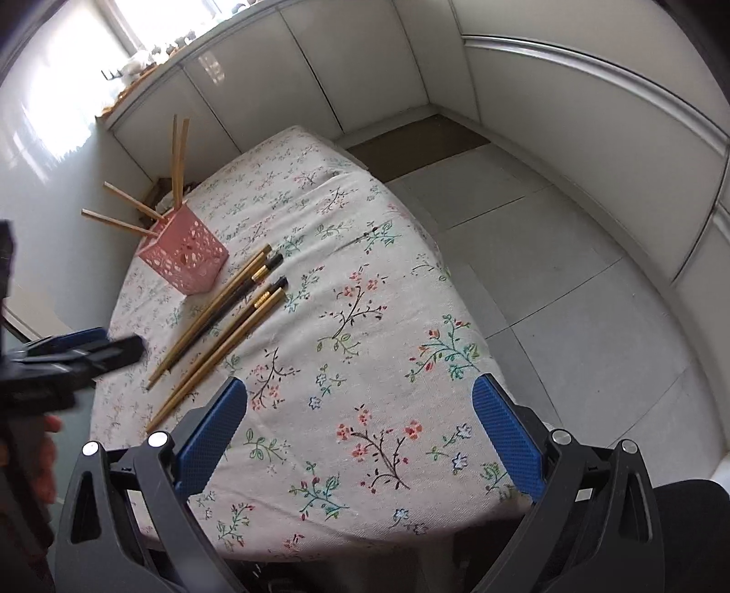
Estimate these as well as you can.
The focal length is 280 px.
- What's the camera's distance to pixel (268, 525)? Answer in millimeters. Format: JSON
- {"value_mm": 142}
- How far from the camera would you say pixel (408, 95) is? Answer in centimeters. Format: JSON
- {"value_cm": 92.7}
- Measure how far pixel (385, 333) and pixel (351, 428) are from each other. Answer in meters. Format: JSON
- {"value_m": 0.069}
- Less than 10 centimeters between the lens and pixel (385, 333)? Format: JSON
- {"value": false}
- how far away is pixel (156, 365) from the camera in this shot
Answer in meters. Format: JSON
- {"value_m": 0.291}
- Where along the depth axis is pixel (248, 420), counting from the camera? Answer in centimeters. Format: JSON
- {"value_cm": 19.8}
